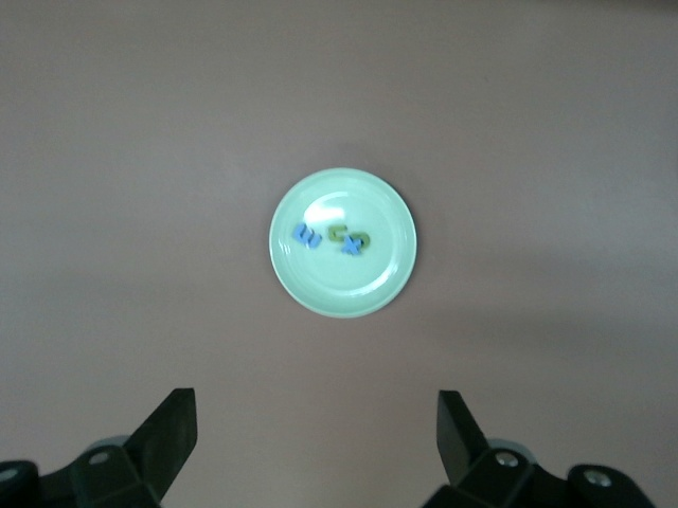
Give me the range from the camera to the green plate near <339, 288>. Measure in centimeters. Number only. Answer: 58.3
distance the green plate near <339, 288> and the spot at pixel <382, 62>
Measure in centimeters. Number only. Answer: 31.3
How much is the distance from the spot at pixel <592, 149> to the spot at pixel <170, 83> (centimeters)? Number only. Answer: 58.8
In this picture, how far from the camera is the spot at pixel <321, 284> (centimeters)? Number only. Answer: 58.4
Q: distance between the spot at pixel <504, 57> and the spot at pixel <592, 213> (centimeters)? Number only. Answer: 23.4
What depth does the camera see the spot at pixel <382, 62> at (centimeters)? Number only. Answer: 55.0
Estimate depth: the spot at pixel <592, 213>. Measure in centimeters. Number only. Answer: 53.5
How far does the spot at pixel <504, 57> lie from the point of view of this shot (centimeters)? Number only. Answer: 53.1
